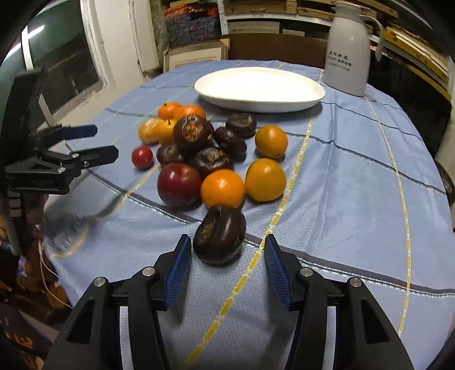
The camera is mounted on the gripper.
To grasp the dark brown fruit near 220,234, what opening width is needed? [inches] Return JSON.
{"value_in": 1.2}
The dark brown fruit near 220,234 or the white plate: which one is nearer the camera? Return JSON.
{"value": "dark brown fruit"}
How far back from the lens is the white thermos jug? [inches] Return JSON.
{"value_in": 11.7}
